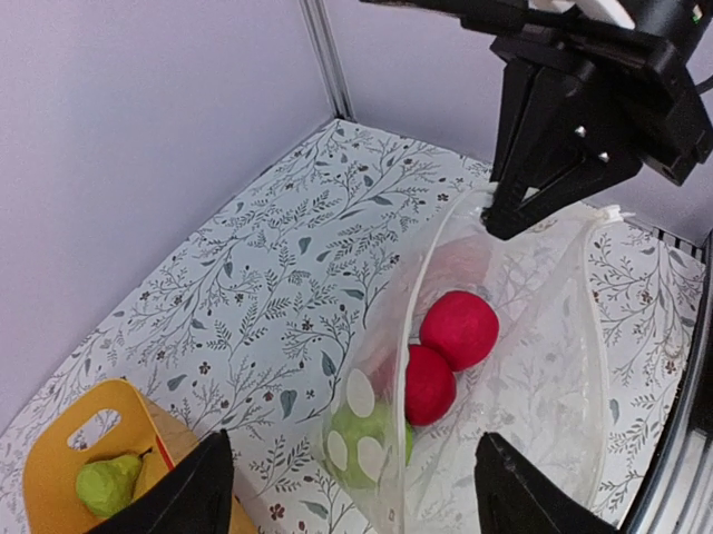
Toward which side of the frame must the green round fruit seen at <354, 438> be moved to get to the green pear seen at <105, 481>? Say left or right.
Left.
As seen in this image, should the gripper go up or down to move away from the green pear?
Up.
Say the robot moves its gripper 0.2 metres forward in the direction it's pointing. Would the fingertips end up short of where they'd be level with the green pear?
Nope.
